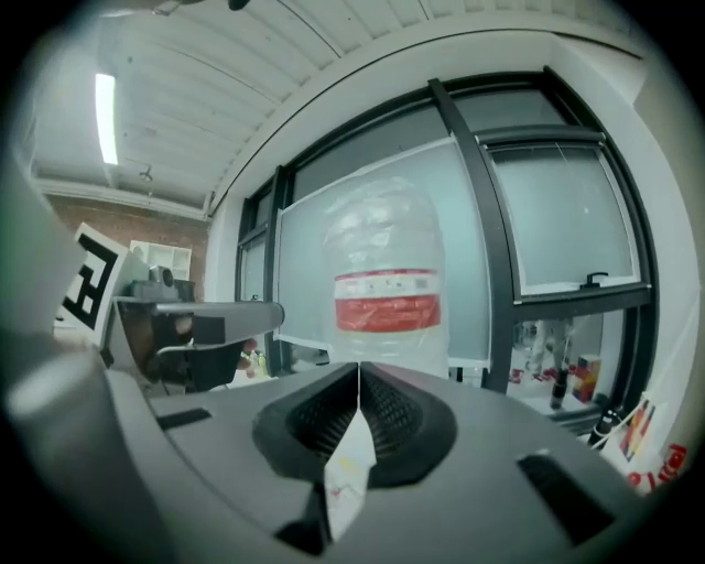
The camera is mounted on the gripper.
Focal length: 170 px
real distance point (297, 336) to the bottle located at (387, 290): 122.7 cm
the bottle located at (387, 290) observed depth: 25.1 cm
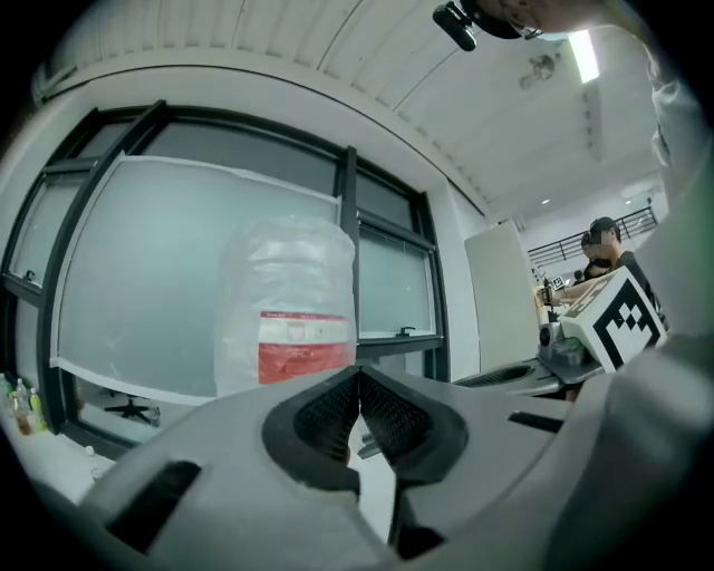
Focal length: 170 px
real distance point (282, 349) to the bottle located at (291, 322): 3.5 cm
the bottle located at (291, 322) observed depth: 20.5 cm
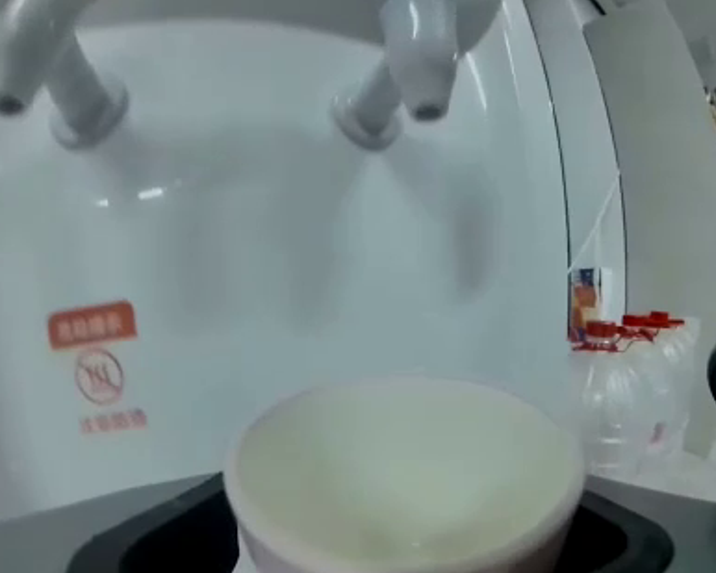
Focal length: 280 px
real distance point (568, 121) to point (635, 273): 75.0 cm
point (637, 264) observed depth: 77.6 cm
